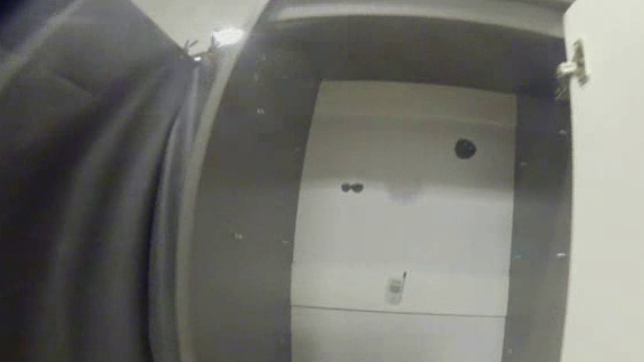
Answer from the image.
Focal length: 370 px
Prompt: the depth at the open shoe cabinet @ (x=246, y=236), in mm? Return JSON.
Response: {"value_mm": 431}

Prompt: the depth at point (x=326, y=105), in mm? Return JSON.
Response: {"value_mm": 673}

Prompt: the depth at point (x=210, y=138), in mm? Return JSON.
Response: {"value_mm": 342}

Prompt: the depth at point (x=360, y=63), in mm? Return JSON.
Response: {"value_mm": 572}

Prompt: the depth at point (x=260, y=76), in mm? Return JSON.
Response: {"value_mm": 432}

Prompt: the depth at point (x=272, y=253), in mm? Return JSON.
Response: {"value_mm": 511}

